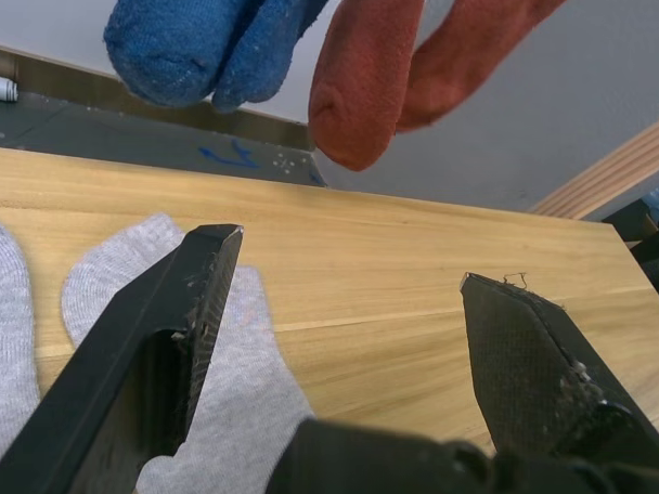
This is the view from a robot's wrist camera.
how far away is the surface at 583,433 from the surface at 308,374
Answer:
About 0.218 m
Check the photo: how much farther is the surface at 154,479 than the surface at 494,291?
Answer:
About 0.101 m
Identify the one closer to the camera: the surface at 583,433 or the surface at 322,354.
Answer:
The surface at 583,433
